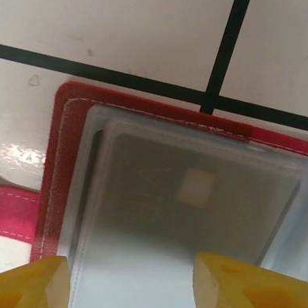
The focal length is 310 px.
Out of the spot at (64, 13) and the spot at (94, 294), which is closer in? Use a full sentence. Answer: Comparing how far the spot at (64, 13) and the spot at (94, 294) are from the camera, the nearer is the spot at (64, 13).
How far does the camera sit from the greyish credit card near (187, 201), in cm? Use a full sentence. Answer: As far as I can tell, the greyish credit card near (187, 201) is 9.4 centimeters from the camera.
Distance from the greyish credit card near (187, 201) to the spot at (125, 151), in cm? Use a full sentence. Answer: In the real scene, the spot at (125, 151) and the greyish credit card near (187, 201) are separated by 2.4 centimeters, point to point.
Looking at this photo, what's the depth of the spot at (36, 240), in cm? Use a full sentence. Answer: The picture puts the spot at (36, 240) at a depth of 10.7 centimeters.
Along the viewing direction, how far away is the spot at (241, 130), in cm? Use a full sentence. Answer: The distance between the lens and the spot at (241, 130) is 9.4 centimeters.
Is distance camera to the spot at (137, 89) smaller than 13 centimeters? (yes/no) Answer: Yes
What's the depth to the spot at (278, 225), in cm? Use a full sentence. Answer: The spot at (278, 225) has a depth from the camera of 9.9 centimeters.
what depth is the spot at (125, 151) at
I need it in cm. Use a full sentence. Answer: The z-distance from the camera to the spot at (125, 151) is 8.9 centimeters.
